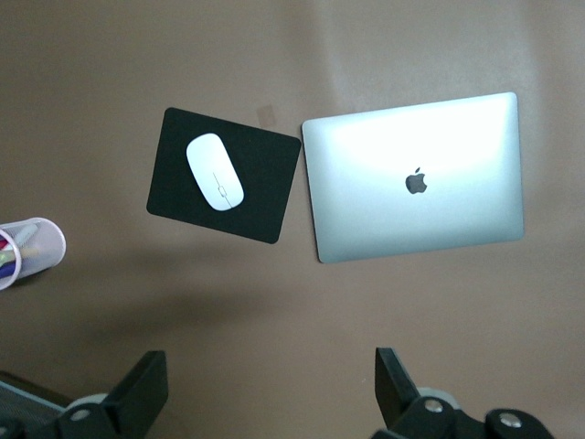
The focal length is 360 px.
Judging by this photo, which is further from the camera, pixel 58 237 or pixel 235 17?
pixel 58 237

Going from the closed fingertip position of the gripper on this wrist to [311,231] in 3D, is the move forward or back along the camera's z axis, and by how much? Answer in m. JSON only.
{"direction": "forward", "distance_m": 0.365}

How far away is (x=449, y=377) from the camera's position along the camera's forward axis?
55.2 cm

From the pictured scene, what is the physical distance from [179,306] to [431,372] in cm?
41.0

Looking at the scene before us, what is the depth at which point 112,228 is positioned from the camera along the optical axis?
54.4 cm

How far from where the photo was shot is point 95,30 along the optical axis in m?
0.50

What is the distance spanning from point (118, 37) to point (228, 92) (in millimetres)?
176

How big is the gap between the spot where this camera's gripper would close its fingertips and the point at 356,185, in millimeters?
379

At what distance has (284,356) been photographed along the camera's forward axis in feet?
1.84

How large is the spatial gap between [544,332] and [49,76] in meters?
0.83

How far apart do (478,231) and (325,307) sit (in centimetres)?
25.2

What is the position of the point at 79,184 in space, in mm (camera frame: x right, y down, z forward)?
(-329, -60, 537)

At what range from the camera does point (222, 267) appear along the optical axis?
1.786ft

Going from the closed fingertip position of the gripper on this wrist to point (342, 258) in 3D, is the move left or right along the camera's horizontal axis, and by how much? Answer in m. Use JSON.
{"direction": "right", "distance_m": 0.080}

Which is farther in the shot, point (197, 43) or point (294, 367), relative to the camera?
point (294, 367)

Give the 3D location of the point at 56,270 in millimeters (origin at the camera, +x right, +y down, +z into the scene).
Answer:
(-380, 74, 558)

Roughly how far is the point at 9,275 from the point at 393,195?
0.53 metres

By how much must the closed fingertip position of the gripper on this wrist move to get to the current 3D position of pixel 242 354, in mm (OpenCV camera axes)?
(-74, 146, 398)

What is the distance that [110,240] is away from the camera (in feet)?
1.79

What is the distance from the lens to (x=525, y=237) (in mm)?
517

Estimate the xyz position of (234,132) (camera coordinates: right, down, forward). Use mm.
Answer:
(-88, -132, 513)

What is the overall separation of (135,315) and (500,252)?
0.57 m

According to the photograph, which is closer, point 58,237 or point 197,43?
point 197,43

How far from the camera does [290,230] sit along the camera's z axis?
0.53 metres

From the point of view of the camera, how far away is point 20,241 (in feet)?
1.59
